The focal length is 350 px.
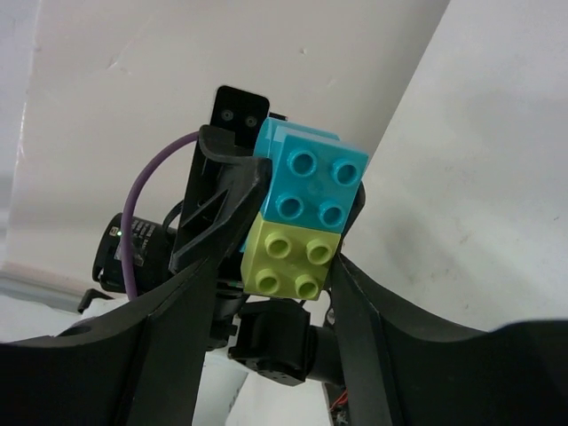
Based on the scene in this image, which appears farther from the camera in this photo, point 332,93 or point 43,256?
point 43,256

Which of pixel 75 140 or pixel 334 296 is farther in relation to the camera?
pixel 75 140

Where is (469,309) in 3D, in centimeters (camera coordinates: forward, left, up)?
(29.8, -15.7, -8.0)

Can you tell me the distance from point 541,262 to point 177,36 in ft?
1.82

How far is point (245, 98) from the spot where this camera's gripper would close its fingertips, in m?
0.16

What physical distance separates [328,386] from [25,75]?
686mm

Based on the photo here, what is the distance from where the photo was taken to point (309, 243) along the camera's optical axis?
0.436 feet

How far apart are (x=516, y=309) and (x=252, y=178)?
0.24 metres

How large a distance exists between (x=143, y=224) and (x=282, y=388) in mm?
488

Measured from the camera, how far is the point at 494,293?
0.28 metres

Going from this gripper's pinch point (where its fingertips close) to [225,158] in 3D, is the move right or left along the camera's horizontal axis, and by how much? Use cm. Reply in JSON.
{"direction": "left", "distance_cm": 2.4}

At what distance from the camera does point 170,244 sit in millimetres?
266

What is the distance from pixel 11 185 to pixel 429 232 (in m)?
0.72

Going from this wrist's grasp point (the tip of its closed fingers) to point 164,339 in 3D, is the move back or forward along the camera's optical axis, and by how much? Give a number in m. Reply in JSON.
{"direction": "back", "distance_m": 0.063}

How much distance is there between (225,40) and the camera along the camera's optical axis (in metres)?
0.55

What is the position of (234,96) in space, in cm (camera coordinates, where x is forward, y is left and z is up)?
(26.0, 3.8, 8.9)

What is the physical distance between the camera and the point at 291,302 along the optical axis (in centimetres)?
40.0

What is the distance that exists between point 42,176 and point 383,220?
1.875 ft

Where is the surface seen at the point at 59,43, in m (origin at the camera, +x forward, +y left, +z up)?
(0.524, 0.343, 0.261)

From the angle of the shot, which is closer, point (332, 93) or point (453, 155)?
point (453, 155)

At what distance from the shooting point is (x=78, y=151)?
589 millimetres

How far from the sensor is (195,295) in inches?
4.54

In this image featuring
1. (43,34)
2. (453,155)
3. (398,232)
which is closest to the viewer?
(453,155)

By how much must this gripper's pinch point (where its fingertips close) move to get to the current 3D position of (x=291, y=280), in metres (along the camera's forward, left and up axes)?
(-0.010, -0.007, -0.007)

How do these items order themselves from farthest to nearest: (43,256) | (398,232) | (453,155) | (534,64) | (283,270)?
(43,256)
(398,232)
(453,155)
(534,64)
(283,270)

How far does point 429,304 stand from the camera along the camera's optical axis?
34.7cm

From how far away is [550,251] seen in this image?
0.808 feet
